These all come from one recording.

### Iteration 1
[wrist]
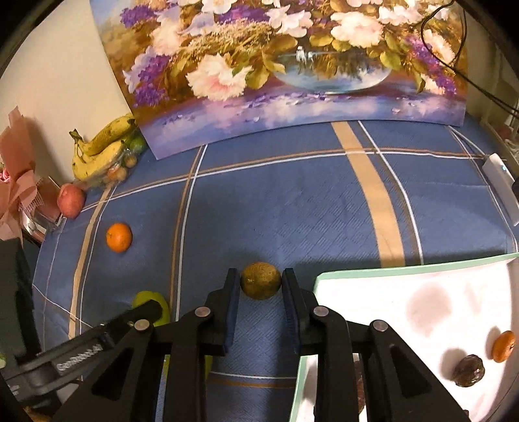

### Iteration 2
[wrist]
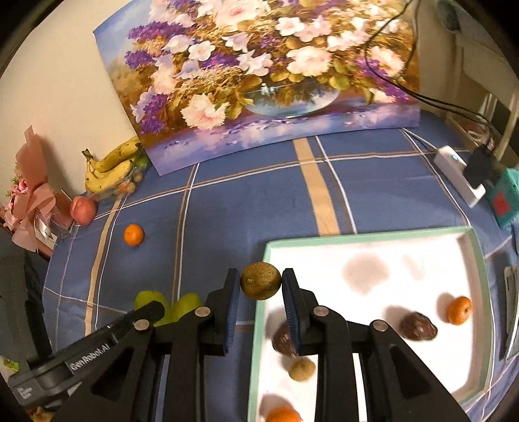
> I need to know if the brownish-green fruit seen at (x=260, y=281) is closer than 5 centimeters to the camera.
no
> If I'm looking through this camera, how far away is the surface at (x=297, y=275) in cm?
21.7 centimeters
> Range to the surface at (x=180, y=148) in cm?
35.5 centimeters
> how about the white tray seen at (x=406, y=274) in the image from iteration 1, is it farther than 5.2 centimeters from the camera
yes
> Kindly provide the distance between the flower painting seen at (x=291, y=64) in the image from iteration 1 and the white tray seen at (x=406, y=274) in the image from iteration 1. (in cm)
26.1 centimeters
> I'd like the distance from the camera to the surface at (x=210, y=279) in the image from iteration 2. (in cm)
24.2 centimeters
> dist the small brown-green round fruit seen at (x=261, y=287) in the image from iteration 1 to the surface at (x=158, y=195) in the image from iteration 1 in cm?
21.4 centimeters
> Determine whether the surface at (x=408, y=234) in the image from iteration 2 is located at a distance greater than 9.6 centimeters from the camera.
yes
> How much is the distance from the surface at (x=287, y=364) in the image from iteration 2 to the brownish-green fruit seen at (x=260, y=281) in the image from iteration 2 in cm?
12.8 centimeters
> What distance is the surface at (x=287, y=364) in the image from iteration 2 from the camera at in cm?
16.8 centimeters
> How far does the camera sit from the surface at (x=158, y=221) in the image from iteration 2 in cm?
32.0 centimeters
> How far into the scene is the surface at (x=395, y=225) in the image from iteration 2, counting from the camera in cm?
21.2 centimeters
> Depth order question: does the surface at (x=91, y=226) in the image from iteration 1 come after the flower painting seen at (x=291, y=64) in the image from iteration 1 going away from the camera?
yes
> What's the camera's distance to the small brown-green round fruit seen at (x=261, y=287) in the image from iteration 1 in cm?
11.5 centimeters
